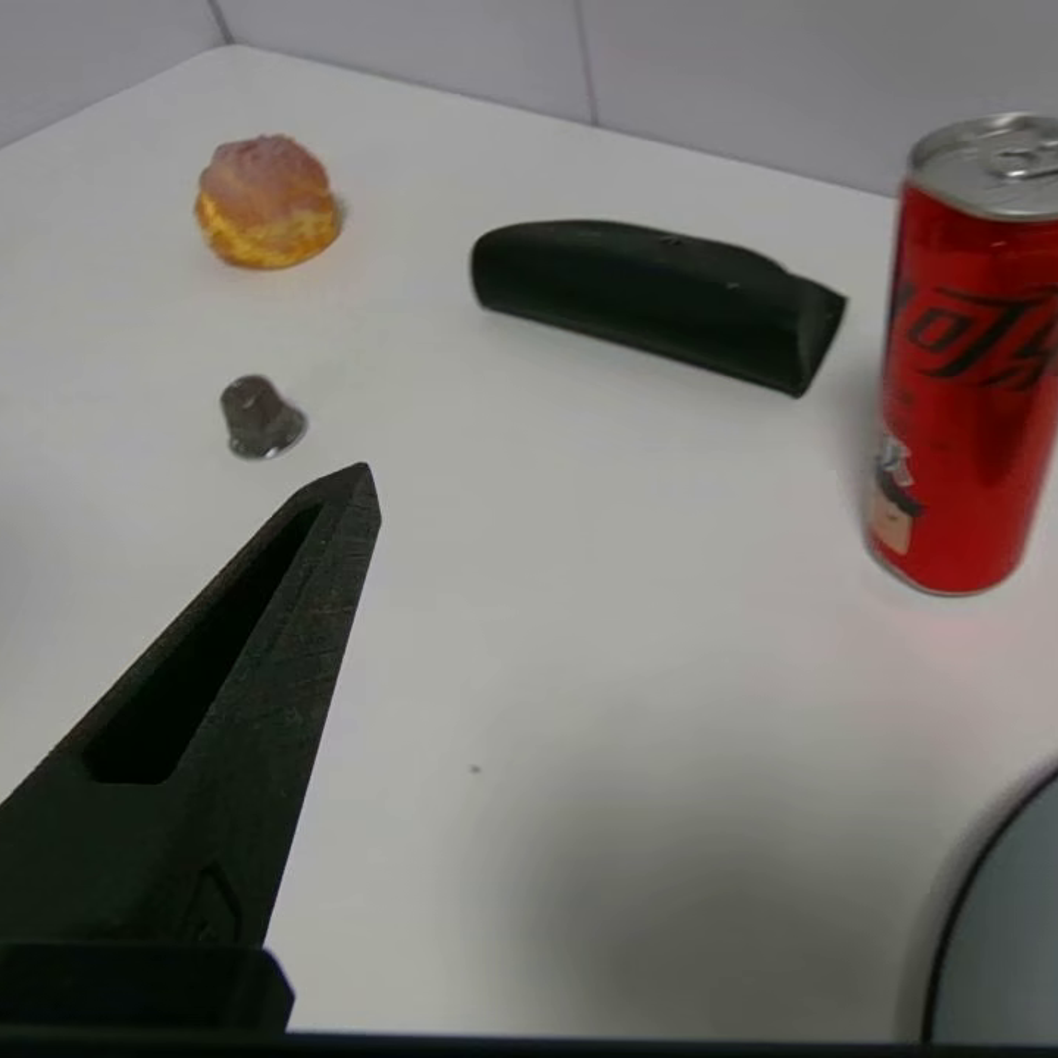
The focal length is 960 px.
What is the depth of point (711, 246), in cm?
44.5
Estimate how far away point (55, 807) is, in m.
0.075
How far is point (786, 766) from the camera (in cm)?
30.7
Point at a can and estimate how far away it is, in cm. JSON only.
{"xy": [1017, 178], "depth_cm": 23.3}
